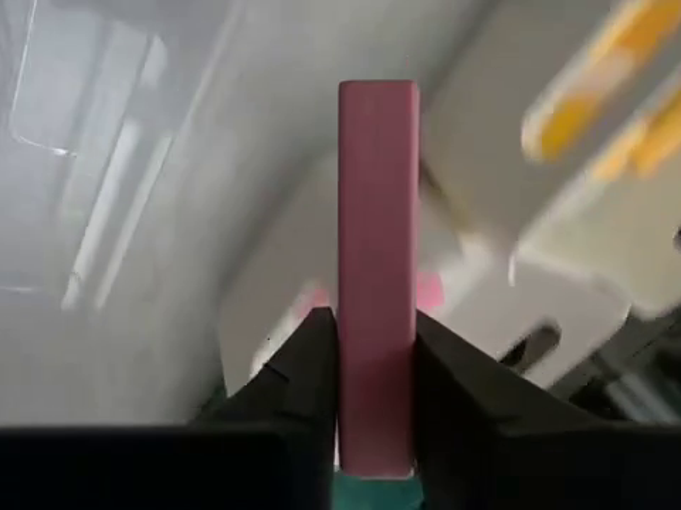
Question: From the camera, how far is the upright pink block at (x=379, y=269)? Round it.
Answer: 8 centimeters.

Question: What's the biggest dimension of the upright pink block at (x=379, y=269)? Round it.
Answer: 7 centimeters.

